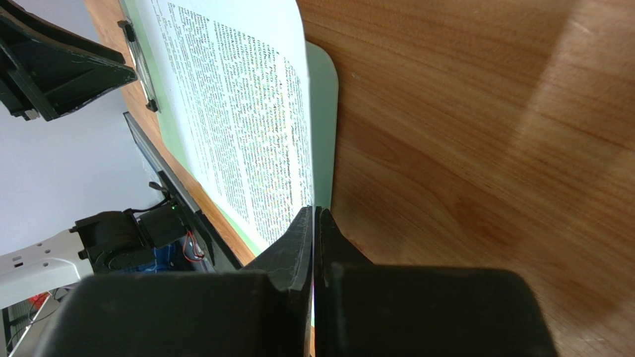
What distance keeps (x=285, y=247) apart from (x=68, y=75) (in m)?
0.30

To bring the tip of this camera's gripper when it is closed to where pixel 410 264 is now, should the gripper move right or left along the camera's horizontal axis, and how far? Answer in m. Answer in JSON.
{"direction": "right", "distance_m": 0.039}

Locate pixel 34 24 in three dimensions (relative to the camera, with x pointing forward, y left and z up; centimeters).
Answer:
(27.6, 24.2, 13.3)

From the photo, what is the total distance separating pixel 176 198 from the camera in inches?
20.47

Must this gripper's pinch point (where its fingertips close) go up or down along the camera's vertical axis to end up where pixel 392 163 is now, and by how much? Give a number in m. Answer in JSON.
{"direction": "up", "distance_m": 0.022}

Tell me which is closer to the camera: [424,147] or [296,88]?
[424,147]

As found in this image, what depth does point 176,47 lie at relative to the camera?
23.4 centimetres

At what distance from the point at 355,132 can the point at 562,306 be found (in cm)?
7.9

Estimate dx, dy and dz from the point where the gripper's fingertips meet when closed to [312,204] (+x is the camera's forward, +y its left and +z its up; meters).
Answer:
(0.001, 0.000, 0.004)

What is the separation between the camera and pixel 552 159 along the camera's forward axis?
2.74 inches

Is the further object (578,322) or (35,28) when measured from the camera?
(35,28)

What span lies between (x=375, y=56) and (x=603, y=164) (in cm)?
6.1

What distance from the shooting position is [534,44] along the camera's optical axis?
6.3 centimetres

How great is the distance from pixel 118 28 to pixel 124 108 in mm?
363

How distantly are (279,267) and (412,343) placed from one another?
0.172 ft

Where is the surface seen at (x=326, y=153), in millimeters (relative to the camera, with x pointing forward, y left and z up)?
(133, -6, 10)

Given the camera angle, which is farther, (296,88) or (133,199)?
(133,199)

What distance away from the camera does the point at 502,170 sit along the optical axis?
0.262ft

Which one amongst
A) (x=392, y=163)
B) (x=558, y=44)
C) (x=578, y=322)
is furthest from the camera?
(x=392, y=163)

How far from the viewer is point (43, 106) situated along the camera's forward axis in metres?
0.27

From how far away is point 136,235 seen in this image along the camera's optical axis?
473 millimetres

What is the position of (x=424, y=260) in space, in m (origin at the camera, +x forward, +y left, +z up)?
(0.118, -0.041, -0.031)

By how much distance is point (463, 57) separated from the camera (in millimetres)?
76

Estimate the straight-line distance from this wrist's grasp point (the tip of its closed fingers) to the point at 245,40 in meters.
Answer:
0.09

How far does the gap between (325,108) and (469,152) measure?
0.06 metres

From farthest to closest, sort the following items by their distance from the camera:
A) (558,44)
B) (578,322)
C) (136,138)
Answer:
(136,138) → (578,322) → (558,44)

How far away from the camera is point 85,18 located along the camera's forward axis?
1.792 ft
